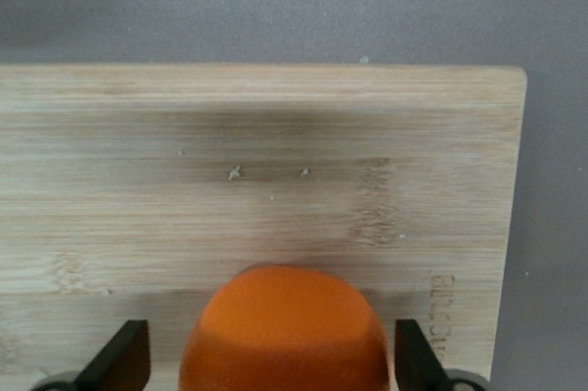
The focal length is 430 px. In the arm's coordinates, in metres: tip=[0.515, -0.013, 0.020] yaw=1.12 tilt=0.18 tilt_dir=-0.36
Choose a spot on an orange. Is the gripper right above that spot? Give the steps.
Orange: at (286, 351)
Going straight down, the gripper lands at: (272, 330)
Error right in the image ≈ 0.006 m
Error up in the image ≈ 0.016 m (as if seen from straight overhead; perspective puts the point's pixel below the landing spot)
Image right, in the arm's axes = (cos(yaw), sin(yaw)) = (cos(1.12), sin(1.12)) = (0.436, 0.900)
Image up, in the arm's axes = (-sin(yaw), cos(yaw)) = (-0.900, 0.436)
Move = error right × image right + error up × image up = 0.006 × (0.436, 0.900) + 0.016 × (-0.900, 0.436) = (-0.012, 0.012) m
Goal = tip + move = (0.515, -0.013) + (-0.012, 0.012) = (0.503, -0.001) m
Distance to move = √((-0.012)² + 0.012²) = 0.017 m
Lined up (within 0.02 m)? 0.017 < 0.02, so yes
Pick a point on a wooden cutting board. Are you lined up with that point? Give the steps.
Wooden cutting board: at (230, 154)
Going straight down, the gripper lands at: (272, 330)
Error right in the image ≈ -0.014 m
Error up in the image ≈ 0.066 m
Image right, in the arm's axes = (cos(yaw), sin(yaw)) = (cos(1.12), sin(1.12)) = (0.436, 0.900)
Image up, in the arm's axes = (-sin(yaw), cos(yaw)) = (-0.900, 0.436)
Move = error right × image right + error up × image up = -0.014 × (0.436, 0.900) + 0.066 × (-0.900, 0.436) = (-0.066, 0.016) m
Goal = tip + move = (0.515, -0.013) + (-0.066, 0.016) = (0.449, 0.003) m
Distance to move = √((-0.066)² + 0.016²) = 0.068 m
Lined up (within 0.02 m)? 0.068 ≥ 0.02, so no
